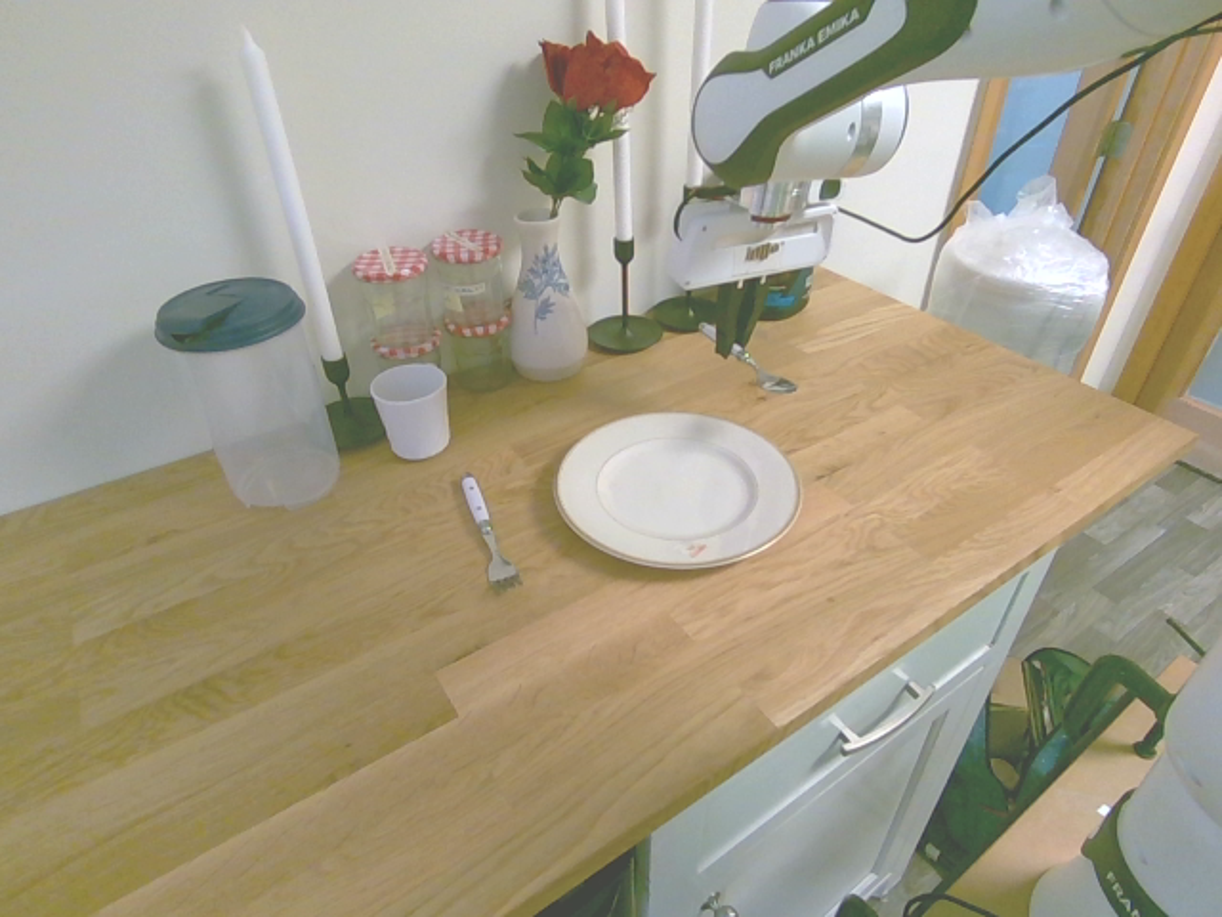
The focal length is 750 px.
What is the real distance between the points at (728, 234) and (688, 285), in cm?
6.3
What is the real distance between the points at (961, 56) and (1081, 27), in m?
0.060
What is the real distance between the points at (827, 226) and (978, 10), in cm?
37.7
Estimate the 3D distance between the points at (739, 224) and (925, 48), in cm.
30.2
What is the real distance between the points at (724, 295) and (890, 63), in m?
0.358
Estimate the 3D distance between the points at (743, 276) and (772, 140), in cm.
23.2
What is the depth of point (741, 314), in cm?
82.1
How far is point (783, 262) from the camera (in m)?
0.798
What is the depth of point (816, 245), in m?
0.809
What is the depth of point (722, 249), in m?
0.745
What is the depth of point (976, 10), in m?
0.421
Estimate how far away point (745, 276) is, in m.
0.782
